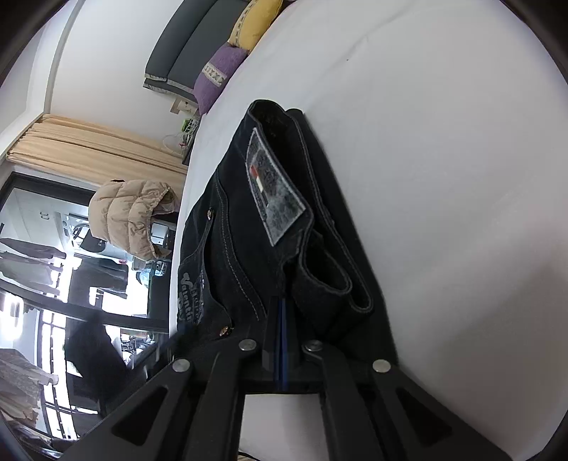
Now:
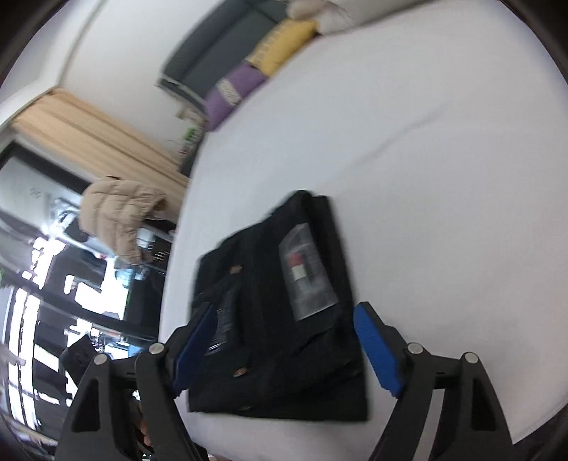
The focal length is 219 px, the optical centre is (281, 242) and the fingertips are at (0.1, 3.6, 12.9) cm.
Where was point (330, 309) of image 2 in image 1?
[299, 222]
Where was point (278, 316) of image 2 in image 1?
[257, 251]
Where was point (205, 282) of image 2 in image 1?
[190, 243]
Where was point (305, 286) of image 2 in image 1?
[266, 200]
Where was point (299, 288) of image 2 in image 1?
[264, 206]
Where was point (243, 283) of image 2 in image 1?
[214, 223]
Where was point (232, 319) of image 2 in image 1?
[204, 272]
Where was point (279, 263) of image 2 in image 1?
[248, 185]
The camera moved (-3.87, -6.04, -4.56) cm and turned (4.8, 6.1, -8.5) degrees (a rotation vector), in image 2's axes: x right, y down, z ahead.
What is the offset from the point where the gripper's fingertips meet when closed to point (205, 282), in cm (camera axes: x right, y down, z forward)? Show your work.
In image 1: (190, 243)
Lens distortion: small
Without the rotation = (190, 243) rotated by (-4.8, -6.1, 8.5) degrees = (161, 246)
Shift in x = 161 - 205 = -44 px
Pixels from centre = 161 - 281 = -120 px
Depth = (focal length * move right - pixels from centre * move ahead) / shift = (219 * (-3.87) - (-120) * (-4.56)) / (-44) = (-847.53 - 547.2) / (-44) = -1394.73 / (-44) = 31.7 cm
Right of the camera: about -11.8 cm
Down from the camera: about 6.1 cm
From the fingertips = (right, down, depth) - fingertips = (-11.8, 6.1, 31.7) - (0.1, 3.6, 12.9) = (-11.9, 2.5, 18.8) cm
Would closing now pinch that exact spot? no
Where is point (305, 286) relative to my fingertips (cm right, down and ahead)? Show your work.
In image 1: (266, 200)
Lens distortion: small
Without the rotation = (266, 200) rotated by (-4.8, -6.1, 8.5) degrees = (248, 215)
Shift in y = 215 - 286 = -71 px
Pixels from centre = 215 - 242 = -27 px
Depth = (focal length * move down - pixels from centre * move ahead) / shift = (219 * (-6.04) - (-27) * (-4.56)) / (-71) = (-1322.76 - 123.12) / (-71) = -1445.88 / (-71) = 20.4 cm
Right of the camera = (x - centre x) * depth / focal length = (305 - 281) * 20.4 / 219 = 2.2 cm
Down from the camera = (y - centre y) * depth / focal length = (286 - 242) * 20.4 / 219 = 4.1 cm
From the fingertips = (right, down, depth) - fingertips = (2.2, 4.1, 20.4) - (0.1, 3.6, 12.9) = (2.1, 0.5, 7.5) cm
Would closing now pinch that exact spot? no
